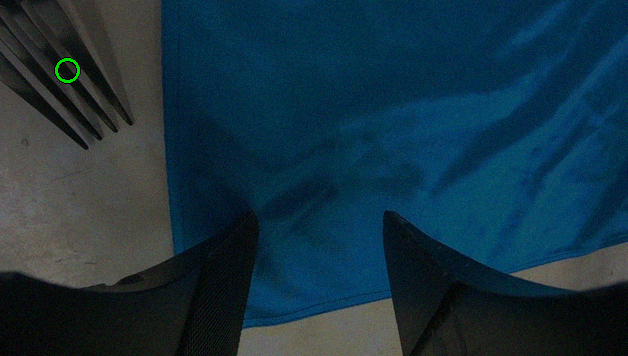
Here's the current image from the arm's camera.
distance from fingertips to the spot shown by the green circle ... 110mm.
